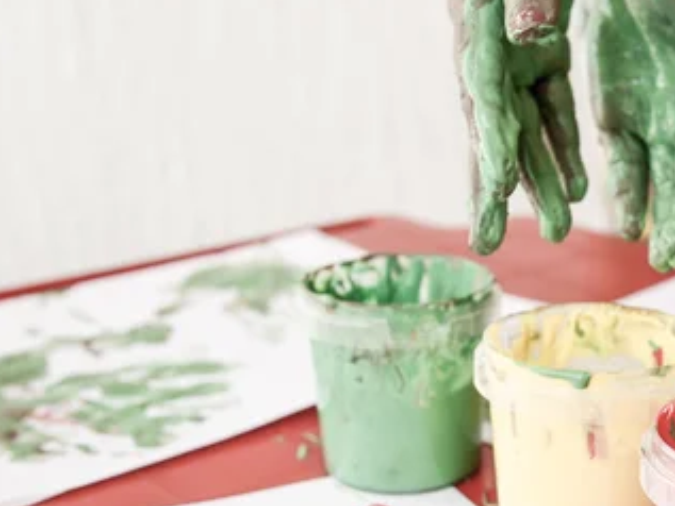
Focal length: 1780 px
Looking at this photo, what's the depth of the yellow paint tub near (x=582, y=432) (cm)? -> 62.2
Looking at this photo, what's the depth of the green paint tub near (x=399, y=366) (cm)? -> 69.5
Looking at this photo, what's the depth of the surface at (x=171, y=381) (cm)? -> 81.2
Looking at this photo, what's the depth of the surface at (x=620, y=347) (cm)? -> 68.7
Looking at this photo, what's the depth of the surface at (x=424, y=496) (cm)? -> 70.4
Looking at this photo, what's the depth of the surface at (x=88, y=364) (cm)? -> 83.1
